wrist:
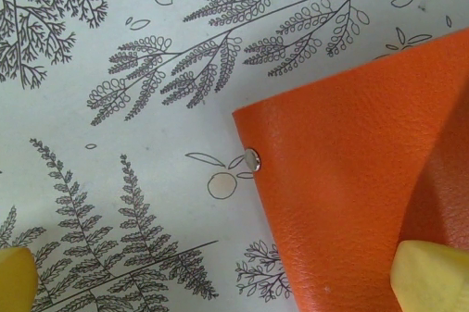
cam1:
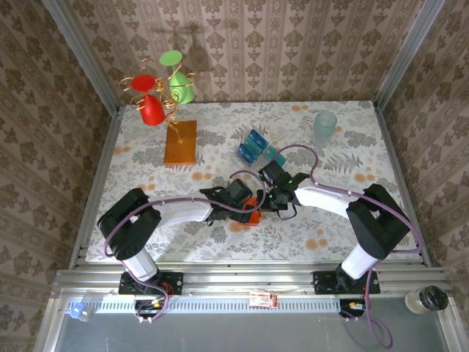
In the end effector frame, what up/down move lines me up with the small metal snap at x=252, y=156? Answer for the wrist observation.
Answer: 0.023 m up
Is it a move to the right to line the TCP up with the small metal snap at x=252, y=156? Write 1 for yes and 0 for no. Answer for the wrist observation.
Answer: 1
